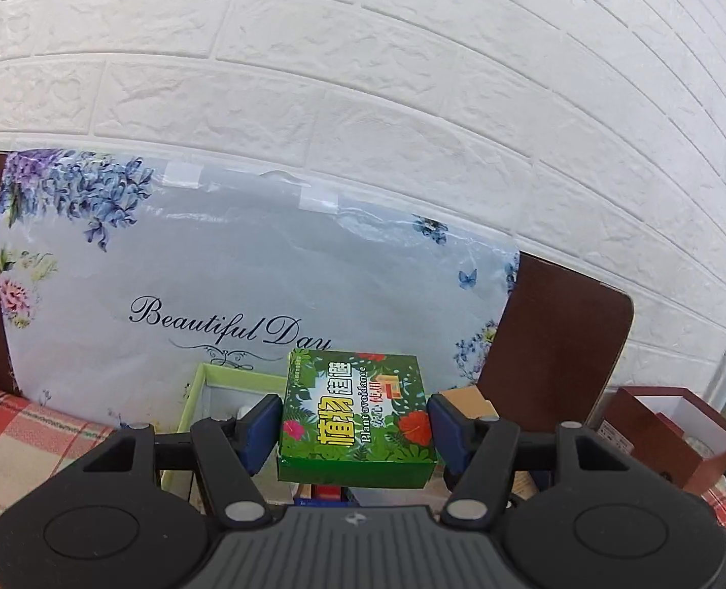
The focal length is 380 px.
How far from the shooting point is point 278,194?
26.9 centimetres

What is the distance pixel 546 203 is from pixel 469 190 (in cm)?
8.9

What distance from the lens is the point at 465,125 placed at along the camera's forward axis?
297mm

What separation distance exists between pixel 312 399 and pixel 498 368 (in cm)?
26.9

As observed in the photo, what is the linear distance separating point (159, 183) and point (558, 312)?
15.11 inches

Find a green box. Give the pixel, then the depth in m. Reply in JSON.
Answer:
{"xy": [357, 418], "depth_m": 0.138}

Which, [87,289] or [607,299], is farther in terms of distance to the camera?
[607,299]

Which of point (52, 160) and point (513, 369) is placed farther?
point (513, 369)

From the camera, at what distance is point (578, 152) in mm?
323

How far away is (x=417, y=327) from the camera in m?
0.324

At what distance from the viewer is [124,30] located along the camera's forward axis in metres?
0.211

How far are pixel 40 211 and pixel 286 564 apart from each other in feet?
1.093

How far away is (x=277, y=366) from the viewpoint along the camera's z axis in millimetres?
312

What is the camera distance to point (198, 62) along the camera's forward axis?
0.239m

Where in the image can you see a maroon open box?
[675,438]

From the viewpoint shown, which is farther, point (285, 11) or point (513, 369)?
point (513, 369)

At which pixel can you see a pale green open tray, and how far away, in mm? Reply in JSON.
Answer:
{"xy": [193, 398], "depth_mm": 257}

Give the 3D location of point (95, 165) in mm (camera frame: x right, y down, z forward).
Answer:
(-211, -105, 230)

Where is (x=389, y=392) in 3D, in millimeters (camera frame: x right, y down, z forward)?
(11, 40, 149)

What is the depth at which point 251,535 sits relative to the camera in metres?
0.051
